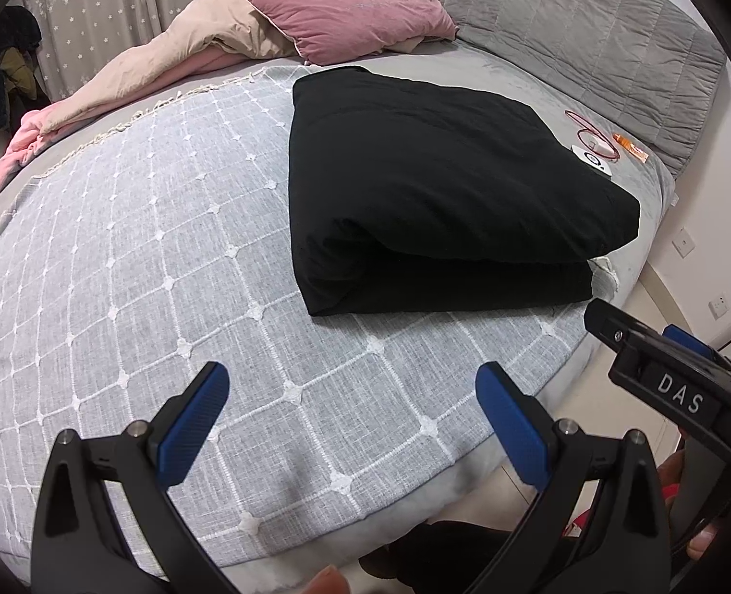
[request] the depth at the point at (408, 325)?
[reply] 211 millimetres
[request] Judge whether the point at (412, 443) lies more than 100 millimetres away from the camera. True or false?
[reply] true
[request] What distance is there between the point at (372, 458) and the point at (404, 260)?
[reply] 130 millimetres
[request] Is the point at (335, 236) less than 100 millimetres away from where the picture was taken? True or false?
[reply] false
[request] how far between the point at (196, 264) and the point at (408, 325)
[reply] 187 millimetres
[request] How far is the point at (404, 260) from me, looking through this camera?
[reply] 193 millimetres
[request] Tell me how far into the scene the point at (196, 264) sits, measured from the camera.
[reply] 227 millimetres
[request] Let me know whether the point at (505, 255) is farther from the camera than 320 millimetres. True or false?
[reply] false
